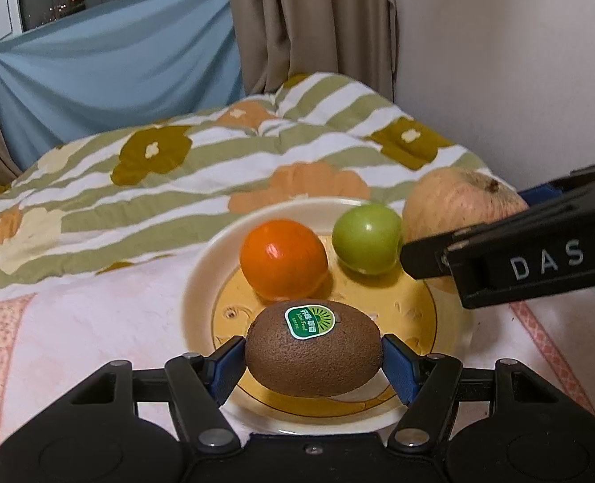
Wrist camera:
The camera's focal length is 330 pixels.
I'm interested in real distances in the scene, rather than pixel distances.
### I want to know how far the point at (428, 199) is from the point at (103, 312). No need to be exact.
27 cm

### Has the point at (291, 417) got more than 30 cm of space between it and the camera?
no

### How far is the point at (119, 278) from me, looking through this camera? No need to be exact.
29 cm

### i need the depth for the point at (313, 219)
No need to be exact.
29 cm

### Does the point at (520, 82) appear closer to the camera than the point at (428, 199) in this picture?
no

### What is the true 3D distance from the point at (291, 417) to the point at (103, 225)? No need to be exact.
68 cm

